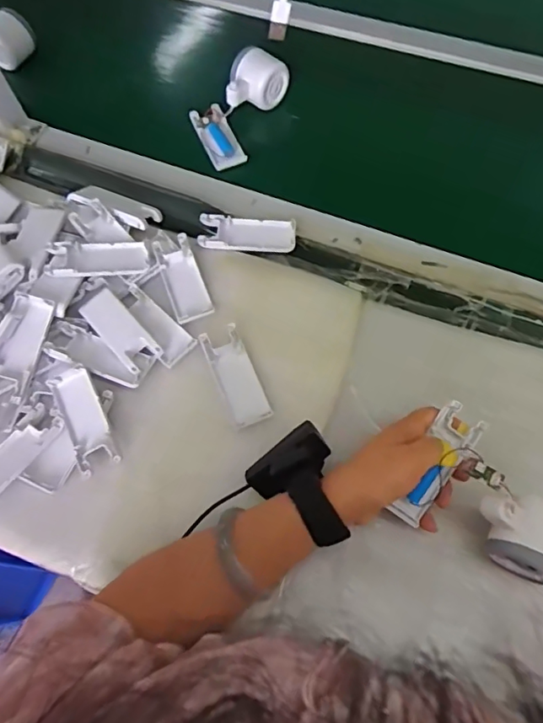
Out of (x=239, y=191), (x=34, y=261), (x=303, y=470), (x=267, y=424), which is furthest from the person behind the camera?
(x=239, y=191)

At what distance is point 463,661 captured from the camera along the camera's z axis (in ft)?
1.308

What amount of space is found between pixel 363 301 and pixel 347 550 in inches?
9.59

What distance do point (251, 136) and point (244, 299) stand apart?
27.2 centimetres

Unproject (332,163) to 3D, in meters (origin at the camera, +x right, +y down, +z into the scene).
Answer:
(0.087, -0.280, 0.745)

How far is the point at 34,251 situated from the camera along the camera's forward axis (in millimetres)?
549

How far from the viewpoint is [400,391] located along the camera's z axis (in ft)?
1.595

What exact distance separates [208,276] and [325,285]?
123 mm

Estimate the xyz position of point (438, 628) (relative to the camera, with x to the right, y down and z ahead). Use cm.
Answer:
(13.2, 21.1, 41.6)

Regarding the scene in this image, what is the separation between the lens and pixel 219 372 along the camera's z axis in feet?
1.654

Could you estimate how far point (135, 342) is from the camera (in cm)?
51.7

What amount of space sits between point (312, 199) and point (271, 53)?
194mm

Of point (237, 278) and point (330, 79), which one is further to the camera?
point (330, 79)

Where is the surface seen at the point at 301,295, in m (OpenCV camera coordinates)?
(0.031, -0.068, 0.541)

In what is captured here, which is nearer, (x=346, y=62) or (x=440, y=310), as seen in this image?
(x=440, y=310)

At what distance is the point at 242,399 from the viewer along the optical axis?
48.9 cm

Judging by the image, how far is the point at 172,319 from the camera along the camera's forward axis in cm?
53.1

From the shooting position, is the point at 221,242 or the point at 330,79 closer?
the point at 221,242

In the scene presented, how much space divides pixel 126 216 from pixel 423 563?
0.459m

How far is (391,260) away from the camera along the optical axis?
1.857ft

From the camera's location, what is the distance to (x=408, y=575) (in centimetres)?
44.1

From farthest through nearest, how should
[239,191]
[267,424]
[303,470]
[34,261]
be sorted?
1. [239,191]
2. [34,261]
3. [267,424]
4. [303,470]

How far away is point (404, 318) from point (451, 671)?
12.07 inches
